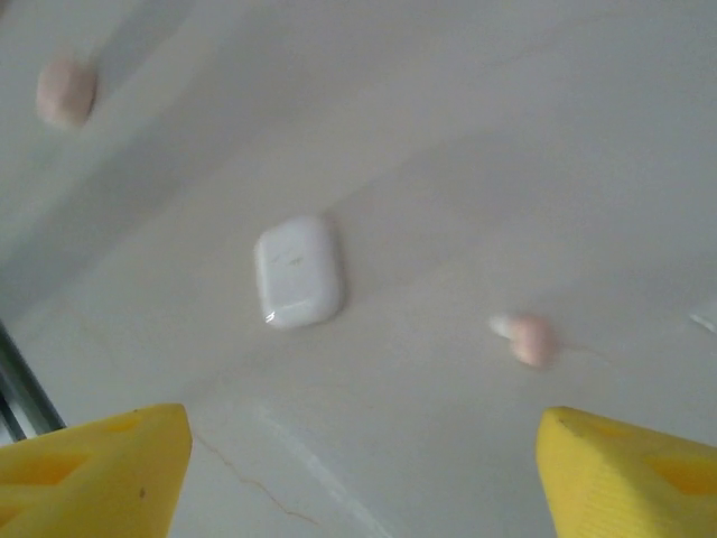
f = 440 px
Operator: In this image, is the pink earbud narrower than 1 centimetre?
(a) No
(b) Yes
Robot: (a)
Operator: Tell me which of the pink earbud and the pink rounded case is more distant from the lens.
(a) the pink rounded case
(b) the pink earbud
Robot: (a)
